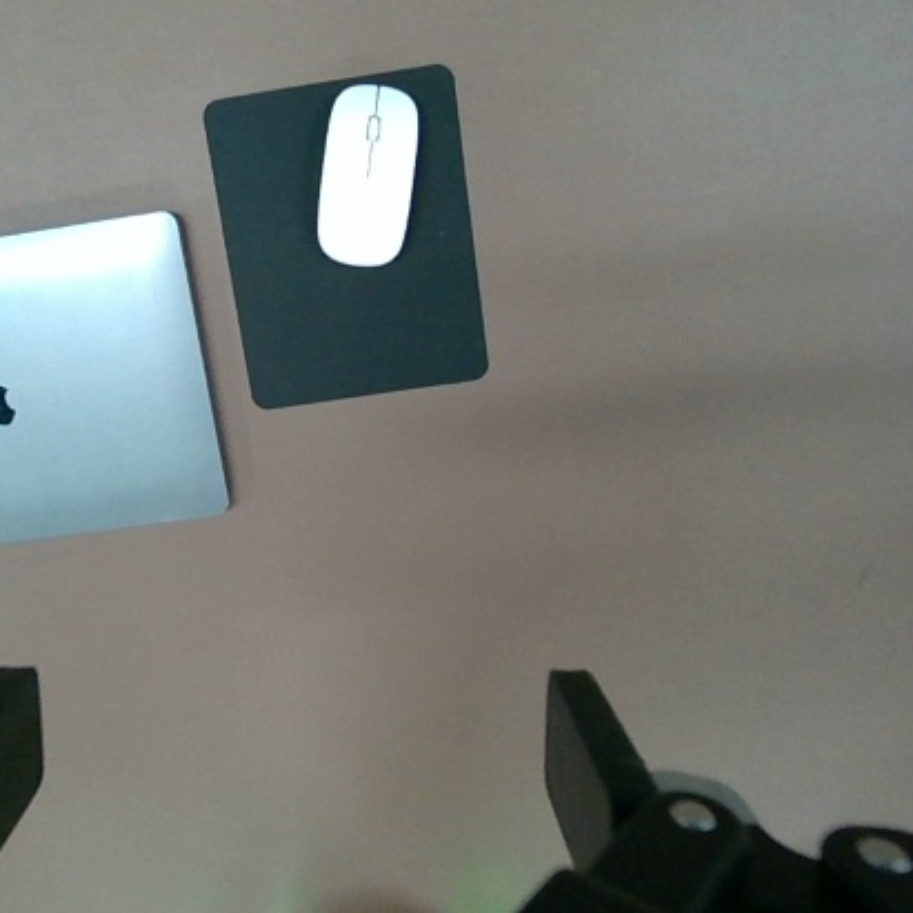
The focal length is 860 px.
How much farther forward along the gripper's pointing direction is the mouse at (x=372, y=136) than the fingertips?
about 39.6 centimeters

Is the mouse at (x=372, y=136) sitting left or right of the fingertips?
right

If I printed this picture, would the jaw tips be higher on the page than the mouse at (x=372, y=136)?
no

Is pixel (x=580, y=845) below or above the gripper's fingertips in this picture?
below

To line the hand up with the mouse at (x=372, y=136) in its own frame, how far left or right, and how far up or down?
right 2.5 centimeters / up 18.7 centimeters

